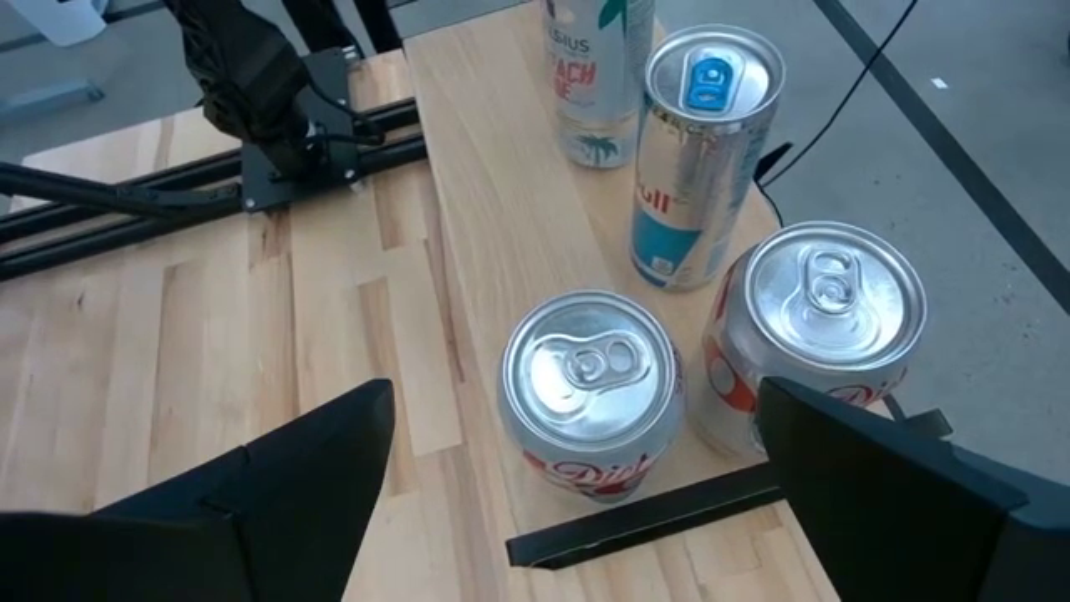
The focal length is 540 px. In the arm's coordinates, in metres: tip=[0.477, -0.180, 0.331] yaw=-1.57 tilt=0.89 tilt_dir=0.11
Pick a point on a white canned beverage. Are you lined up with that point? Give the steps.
White canned beverage: pixel (592, 377)
Spot straight below the gripper: (593, 482)
Error right in the image ≈ 0.002 m
Error up in the image ≈ 0.027 m
Image right, in the arm's axes = (cos(yaw), sin(yaw)) = (cos(-1.57), sin(-1.57)) = (0.001, -1.000)
Image up, in the arm's axes = (-sin(yaw), cos(yaw)) = (1.000, 0.001)
Move = error right × image right + error up × image up = 0.002 × (0.001, -1.000) + 0.027 × (1.000, 0.001) = (0.027, -0.002) m
New position = tip + move = (0.477, -0.180) + (0.027, -0.002) = (0.504, -0.182) m
Distance to move = √(0.027² + (-0.002)²) = 0.027 m
Lined up (within 0.02 m)? 0.027 ≥ 0.02, so no
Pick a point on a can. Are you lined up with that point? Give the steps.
Can: pixel (714, 66)
Spot straight below the gripper: (593, 482)
Error right in the image ≈ 0.058 m
Error up in the image ≈ 0.147 m
Image right, in the arm's axes = (cos(yaw), sin(yaw)) = (cos(-1.57), sin(-1.57)) = (0.001, -1.000)
Image up, in the arm's axes = (-sin(yaw), cos(yaw)) = (1.000, 0.001)
Move = error right × image right + error up × image up = 0.058 × (0.001, -1.000) + 0.147 × (1.000, 0.001) = (0.147, -0.058) m
New position = tip + move = (0.477, -0.180) + (0.147, -0.058) = (0.624, -0.238) m
Distance to move = √(0.147² + (-0.058)²) = 0.158 m
Lined up (within 0.02 m)? 0.158 ≥ 0.02, so no
